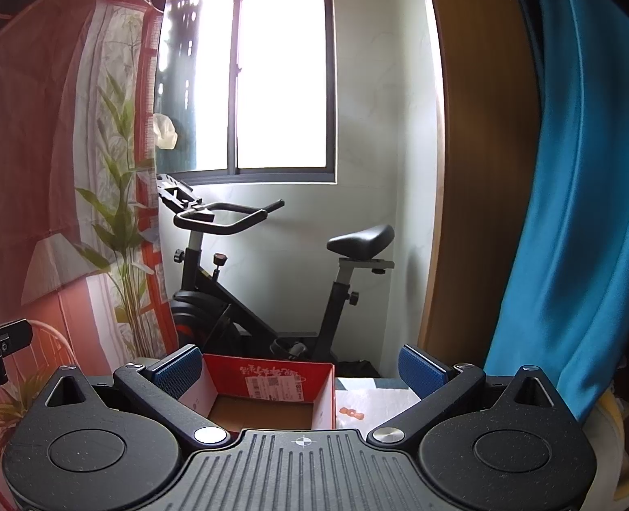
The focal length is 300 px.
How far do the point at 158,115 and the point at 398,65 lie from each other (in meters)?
1.139

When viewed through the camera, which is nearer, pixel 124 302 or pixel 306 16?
pixel 124 302

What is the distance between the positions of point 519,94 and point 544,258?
49.9cm

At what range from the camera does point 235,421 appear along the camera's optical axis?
1.901ft

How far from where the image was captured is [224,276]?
1.399 m

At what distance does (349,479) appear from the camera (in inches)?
1.83

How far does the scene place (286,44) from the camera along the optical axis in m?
1.244

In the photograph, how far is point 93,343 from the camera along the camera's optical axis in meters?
0.606

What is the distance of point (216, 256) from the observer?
1.082 meters

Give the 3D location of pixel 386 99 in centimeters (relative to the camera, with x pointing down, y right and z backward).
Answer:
(-67.2, 31.2, -116.0)

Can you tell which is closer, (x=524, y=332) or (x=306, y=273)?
(x=524, y=332)

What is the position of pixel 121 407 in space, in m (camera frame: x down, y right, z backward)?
(0.050, -0.064, -0.076)

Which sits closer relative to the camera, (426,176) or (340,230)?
(426,176)

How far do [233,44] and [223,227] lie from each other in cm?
107.2

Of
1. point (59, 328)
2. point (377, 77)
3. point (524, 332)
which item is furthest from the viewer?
point (377, 77)

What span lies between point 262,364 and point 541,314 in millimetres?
552

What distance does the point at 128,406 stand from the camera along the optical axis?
0.251 feet

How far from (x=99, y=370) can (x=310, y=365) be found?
56.7 cm

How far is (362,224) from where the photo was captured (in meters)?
1.304

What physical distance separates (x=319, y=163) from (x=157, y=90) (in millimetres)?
1000

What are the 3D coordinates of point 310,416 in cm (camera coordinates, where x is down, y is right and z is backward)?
(35.4, -0.6, -60.5)

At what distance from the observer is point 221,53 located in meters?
1.267

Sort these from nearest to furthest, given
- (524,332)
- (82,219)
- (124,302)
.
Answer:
(524,332), (82,219), (124,302)
